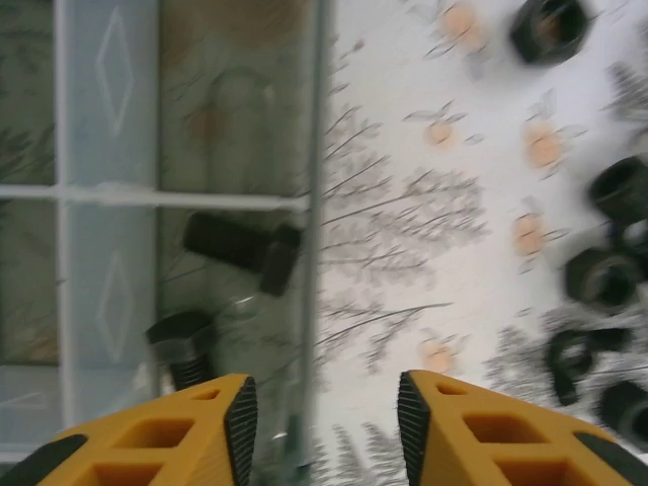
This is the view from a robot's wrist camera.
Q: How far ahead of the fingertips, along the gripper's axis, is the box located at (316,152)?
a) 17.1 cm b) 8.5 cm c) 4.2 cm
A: c)
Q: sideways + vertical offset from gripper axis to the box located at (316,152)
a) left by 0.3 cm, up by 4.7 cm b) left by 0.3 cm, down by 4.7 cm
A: a)
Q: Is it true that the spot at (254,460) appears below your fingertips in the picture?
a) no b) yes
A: b)
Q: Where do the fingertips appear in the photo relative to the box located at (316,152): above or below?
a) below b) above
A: a)
